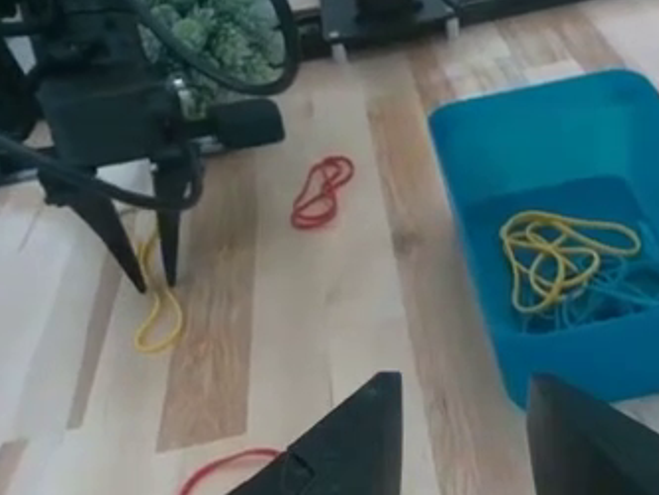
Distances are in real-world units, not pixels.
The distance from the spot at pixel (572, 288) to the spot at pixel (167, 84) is twenty-three centimetres.
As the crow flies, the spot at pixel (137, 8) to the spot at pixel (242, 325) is seventeen centimetres.
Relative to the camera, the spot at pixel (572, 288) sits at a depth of thirty-one centimetres.
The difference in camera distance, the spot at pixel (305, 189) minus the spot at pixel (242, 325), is nine centimetres.
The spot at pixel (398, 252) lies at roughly thirty-nine centimetres from the camera.
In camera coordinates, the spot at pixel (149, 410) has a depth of thirty-four centimetres.
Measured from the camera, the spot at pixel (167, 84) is thirty-four centimetres away.
